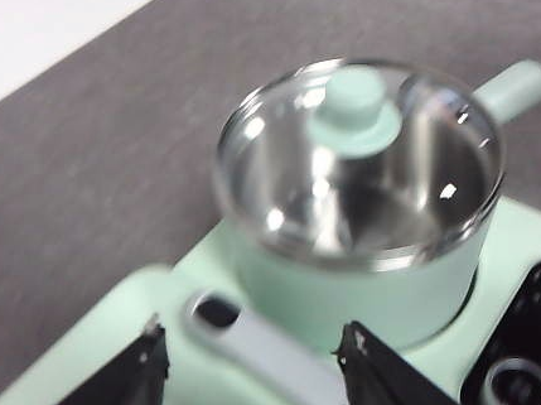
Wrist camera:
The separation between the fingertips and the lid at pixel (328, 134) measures 19 cm.
